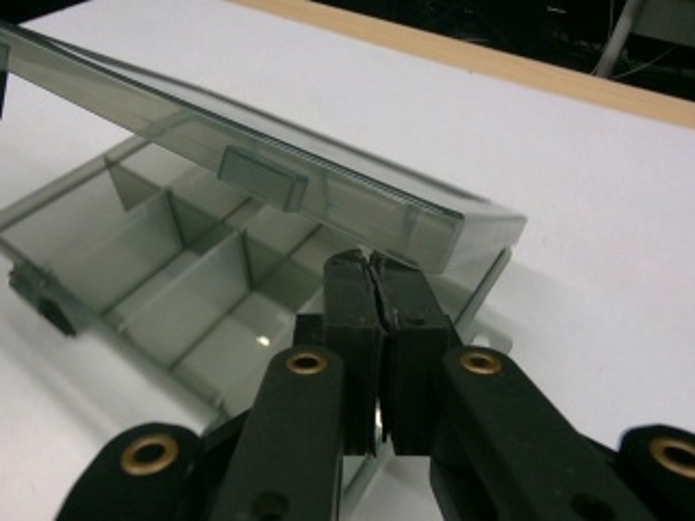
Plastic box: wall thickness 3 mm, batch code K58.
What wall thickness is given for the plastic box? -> The plastic box's wall thickness is given as 3 mm.
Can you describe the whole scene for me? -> A clear, greyish plastic box with divided compartments sits on a white tabletop with its lid partly raised. A black gripper with brass-coloured rings at its joints reaches in from the bottom of the view, its jaws close together near the box. Beyond the table's light wood edge, the background is dark.
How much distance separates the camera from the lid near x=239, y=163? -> 94 millimeters
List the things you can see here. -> A clear divided plastic box with a lid, a black gripper, and a white table with a light wood edge are in view.
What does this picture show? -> It shows a black robot gripper in front of a partly open, see-through compartment box on a white table.
